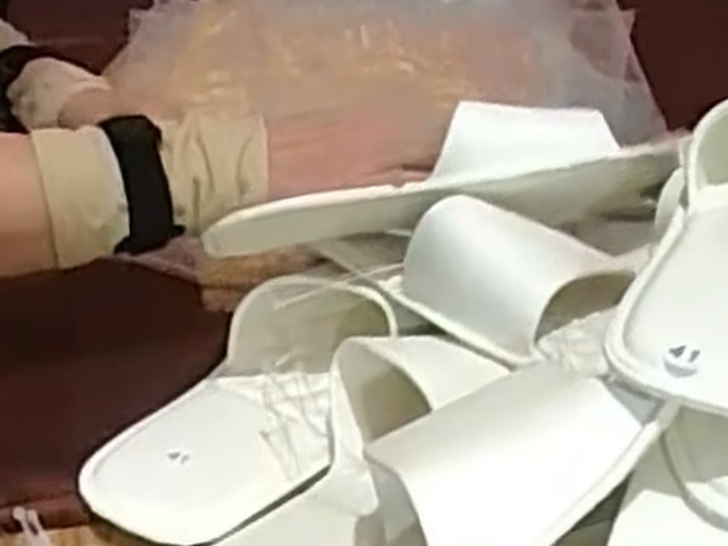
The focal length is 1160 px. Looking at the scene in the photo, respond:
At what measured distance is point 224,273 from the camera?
691 millimetres

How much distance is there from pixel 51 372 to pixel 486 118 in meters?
0.270

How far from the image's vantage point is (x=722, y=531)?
0.356m

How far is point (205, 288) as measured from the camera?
2.263 feet

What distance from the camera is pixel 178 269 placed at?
0.705m

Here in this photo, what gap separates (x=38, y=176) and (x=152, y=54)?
42.6cm

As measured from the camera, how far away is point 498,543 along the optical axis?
35.7 cm

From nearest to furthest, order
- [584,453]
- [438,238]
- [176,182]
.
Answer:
[584,453], [438,238], [176,182]

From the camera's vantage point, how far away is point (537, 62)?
984 millimetres

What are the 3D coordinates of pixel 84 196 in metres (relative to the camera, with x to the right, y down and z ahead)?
(-0.133, -0.037, 0.565)

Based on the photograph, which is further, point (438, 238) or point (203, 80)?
point (203, 80)

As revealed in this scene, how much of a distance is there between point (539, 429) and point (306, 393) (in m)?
0.215

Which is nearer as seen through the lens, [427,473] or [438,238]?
[427,473]

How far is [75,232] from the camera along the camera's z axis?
0.568 metres

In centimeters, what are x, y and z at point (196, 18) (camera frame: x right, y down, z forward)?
(-14.3, -21.7, 99.3)

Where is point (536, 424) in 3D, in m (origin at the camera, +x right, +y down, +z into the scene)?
(0.057, 0.050, 0.382)

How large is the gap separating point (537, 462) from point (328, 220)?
20.7 centimetres

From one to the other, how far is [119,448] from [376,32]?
1.736ft

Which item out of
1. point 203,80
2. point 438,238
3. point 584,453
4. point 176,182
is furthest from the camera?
point 203,80

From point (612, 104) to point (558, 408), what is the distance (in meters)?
0.539

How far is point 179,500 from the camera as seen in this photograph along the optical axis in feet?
1.664

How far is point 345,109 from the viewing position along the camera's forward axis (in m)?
0.952

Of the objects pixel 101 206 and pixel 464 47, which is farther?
pixel 464 47
